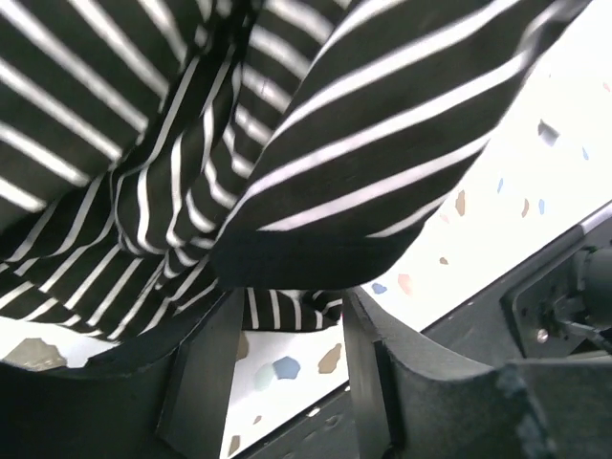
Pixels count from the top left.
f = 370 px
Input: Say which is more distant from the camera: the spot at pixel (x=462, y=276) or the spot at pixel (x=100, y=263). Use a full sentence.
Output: Given the spot at pixel (x=462, y=276) and the spot at pixel (x=100, y=263), the farther one from the lens is the spot at pixel (x=462, y=276).
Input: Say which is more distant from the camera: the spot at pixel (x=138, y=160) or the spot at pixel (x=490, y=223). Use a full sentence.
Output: Given the spot at pixel (x=138, y=160) and the spot at pixel (x=490, y=223), the farther one from the lens is the spot at pixel (x=490, y=223).
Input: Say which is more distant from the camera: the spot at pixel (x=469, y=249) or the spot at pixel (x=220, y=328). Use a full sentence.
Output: Given the spot at pixel (x=469, y=249) and the spot at pixel (x=220, y=328), the farther one from the lens is the spot at pixel (x=469, y=249).
